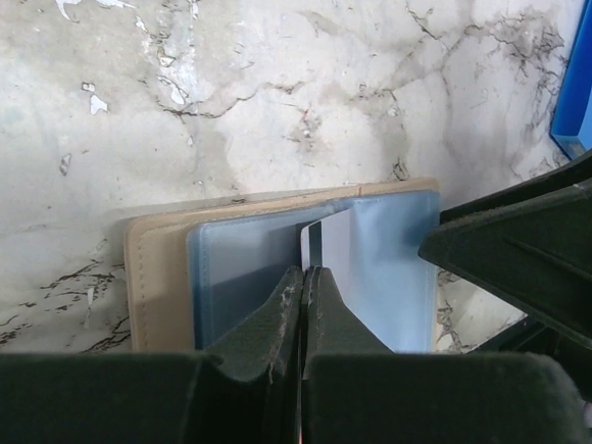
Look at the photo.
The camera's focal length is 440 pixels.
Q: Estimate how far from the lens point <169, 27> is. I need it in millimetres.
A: Point <169, 27> is at a depth of 133 mm.
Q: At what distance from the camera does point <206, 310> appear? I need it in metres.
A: Point <206, 310> sits 0.149 m from the camera.
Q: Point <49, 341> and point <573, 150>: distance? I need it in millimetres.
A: The distance separating point <49, 341> and point <573, 150> is roughly 352 mm.
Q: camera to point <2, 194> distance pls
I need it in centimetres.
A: Point <2, 194> is at a depth of 11.4 cm.
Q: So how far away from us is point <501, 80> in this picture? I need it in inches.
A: The camera is separated from point <501, 80> by 10.1 in.
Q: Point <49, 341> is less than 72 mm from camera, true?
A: No.
